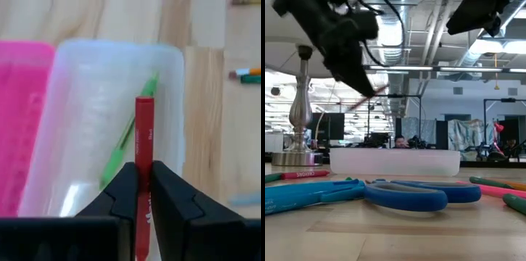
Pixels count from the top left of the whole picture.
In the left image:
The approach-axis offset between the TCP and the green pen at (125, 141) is 12.7 centimeters.
